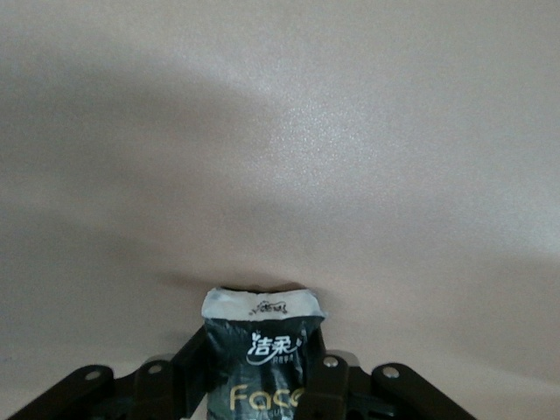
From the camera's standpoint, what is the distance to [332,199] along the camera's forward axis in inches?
5.66

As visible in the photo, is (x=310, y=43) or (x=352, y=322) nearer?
(x=310, y=43)

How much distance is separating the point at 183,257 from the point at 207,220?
18mm

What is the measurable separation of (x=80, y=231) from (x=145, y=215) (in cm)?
2.4

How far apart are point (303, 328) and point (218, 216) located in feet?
0.18

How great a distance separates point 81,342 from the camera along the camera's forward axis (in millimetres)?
138

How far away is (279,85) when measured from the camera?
0.420 ft

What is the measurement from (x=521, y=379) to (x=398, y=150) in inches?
6.29

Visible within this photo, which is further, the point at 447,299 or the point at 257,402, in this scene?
the point at 447,299

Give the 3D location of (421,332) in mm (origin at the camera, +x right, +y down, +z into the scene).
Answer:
(71, 61, 171)

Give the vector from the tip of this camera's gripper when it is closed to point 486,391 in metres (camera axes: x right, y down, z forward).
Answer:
(0.128, 0.043, 0.028)

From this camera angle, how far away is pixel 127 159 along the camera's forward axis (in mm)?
124

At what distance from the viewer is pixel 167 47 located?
0.12m

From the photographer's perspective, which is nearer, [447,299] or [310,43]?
[310,43]

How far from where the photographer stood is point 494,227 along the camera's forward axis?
6.45 inches

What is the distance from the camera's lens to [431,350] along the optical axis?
0.18 metres

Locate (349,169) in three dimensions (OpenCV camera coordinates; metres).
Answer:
(0.028, -0.018, 0.142)

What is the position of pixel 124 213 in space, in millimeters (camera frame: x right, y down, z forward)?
(-60, 1, 129)

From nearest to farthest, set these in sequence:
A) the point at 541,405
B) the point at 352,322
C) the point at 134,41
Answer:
1. the point at 134,41
2. the point at 352,322
3. the point at 541,405

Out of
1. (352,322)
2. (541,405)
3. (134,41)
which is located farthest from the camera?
(541,405)

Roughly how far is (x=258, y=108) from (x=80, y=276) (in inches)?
3.76

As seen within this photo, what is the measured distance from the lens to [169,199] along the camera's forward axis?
5.14 inches

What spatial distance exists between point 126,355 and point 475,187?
172 millimetres

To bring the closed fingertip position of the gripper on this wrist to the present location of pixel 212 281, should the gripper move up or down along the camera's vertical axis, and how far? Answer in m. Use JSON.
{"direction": "up", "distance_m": 0.030}

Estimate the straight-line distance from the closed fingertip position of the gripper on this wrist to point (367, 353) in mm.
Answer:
54

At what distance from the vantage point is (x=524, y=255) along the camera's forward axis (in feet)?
0.56

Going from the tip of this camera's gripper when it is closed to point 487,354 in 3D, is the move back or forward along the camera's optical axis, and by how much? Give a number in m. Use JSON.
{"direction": "forward", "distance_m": 0.021}
